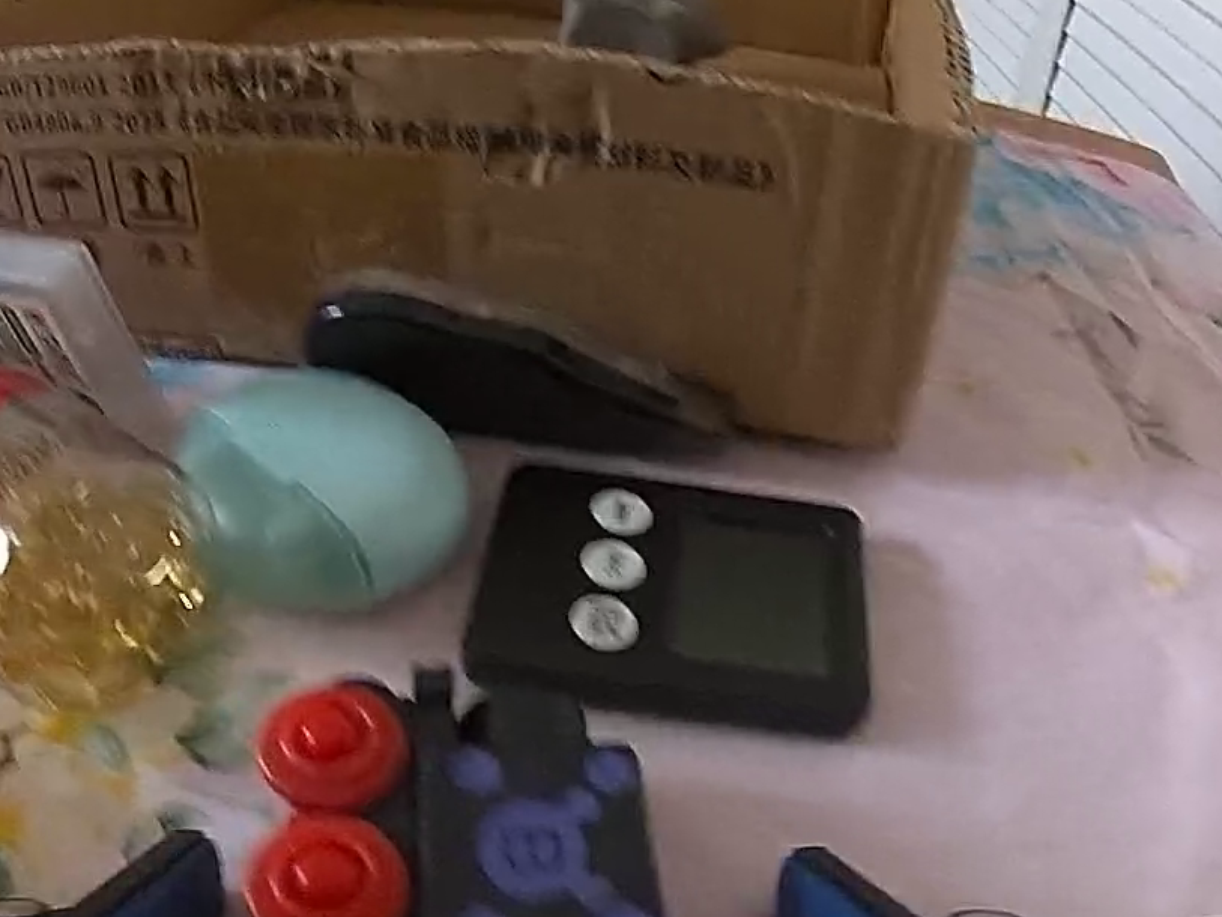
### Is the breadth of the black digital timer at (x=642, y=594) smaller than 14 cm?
yes

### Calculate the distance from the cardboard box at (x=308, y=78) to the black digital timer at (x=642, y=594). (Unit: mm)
115 mm

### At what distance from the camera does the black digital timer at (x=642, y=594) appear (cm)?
19.0 cm

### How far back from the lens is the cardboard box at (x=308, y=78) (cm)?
19.4 cm

